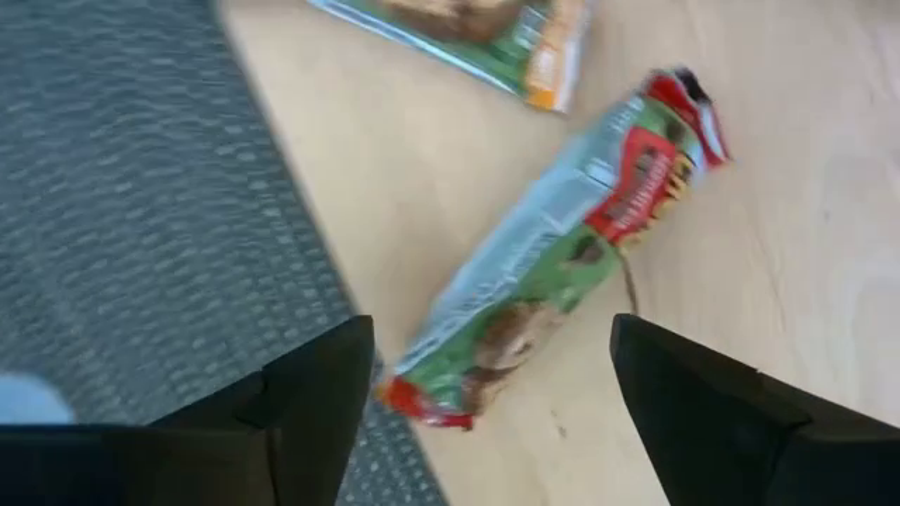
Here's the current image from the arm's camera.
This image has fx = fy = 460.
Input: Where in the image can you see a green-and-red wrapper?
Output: (551, 274)
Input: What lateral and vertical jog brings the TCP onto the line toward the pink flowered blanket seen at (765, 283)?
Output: not in frame
